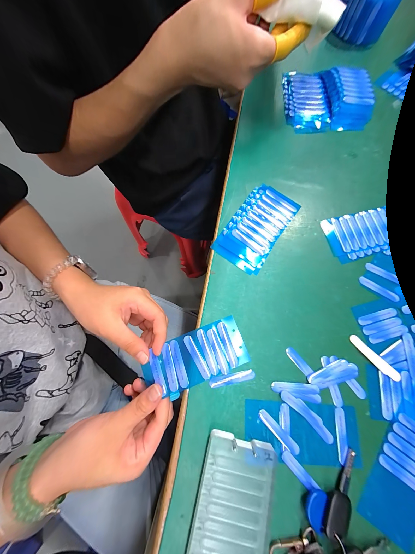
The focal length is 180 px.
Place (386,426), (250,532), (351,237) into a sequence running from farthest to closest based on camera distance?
1. (351,237)
2. (386,426)
3. (250,532)

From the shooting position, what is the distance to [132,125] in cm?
25.4

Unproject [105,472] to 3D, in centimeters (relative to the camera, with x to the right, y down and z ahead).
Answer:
(-9.2, 17.6, 16.5)

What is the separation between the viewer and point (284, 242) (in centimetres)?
25.0

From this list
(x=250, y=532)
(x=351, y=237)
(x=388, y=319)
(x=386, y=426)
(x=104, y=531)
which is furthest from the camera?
(x=104, y=531)

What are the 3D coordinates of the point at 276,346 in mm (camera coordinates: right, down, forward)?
(80, 81, 214)

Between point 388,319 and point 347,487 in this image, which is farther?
point 388,319

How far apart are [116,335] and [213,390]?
0.401 ft

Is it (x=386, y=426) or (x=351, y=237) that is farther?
(x=351, y=237)

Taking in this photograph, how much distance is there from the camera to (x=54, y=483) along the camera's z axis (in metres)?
0.161

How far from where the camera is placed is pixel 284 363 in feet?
0.687

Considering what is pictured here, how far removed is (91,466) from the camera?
16.3 centimetres

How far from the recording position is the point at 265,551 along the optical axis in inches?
6.32

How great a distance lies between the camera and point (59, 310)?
0.259 m

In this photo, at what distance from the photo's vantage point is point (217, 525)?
163 mm

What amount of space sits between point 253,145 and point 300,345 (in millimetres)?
318

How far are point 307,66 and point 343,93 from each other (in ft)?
0.528

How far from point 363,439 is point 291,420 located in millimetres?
76

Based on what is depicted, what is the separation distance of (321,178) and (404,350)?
0.827 feet

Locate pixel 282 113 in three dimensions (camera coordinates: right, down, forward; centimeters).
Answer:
(13.4, -29.1, 32.6)

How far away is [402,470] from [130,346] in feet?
1.005

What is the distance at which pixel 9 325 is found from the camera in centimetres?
19.1

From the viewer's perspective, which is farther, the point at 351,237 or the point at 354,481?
the point at 351,237
